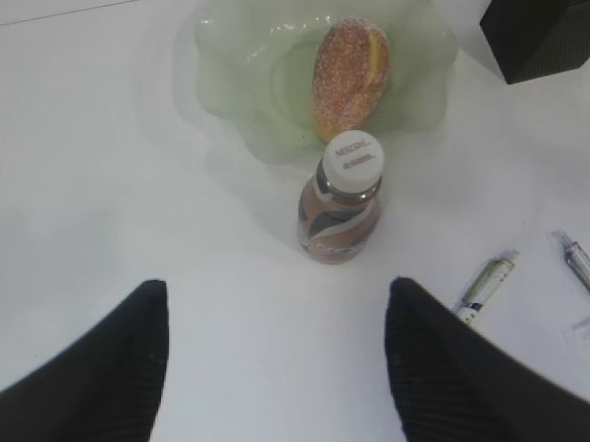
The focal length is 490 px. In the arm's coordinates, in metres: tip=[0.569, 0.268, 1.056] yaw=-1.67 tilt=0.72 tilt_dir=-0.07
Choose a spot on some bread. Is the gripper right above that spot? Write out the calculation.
Bread: at (351, 66)
Going straight down, the gripper lands at: (279, 350)
Gap right in the image ~ 0.057 m
Gap up in the image ~ 0.214 m
Image right, in the arm's axes = (cos(yaw), sin(yaw)) = (cos(-1.67), sin(-1.67)) = (-0.099, -0.995)
Image up, in the arm's axes = (-sin(yaw), cos(yaw)) = (0.995, -0.099)
Move = gap right * image right + gap up * image up = 0.057 * (-0.099, -0.995) + 0.214 * (0.995, -0.099) = (0.207, -0.078) m
New position = tip + move = (0.569, 0.268) + (0.207, -0.078) = (0.776, 0.190) m
Distance to move = sqrt(0.207**2 + (-0.078)**2) = 0.221 m
Lined up (within 0.02 m)? 0.221 >= 0.02, so no
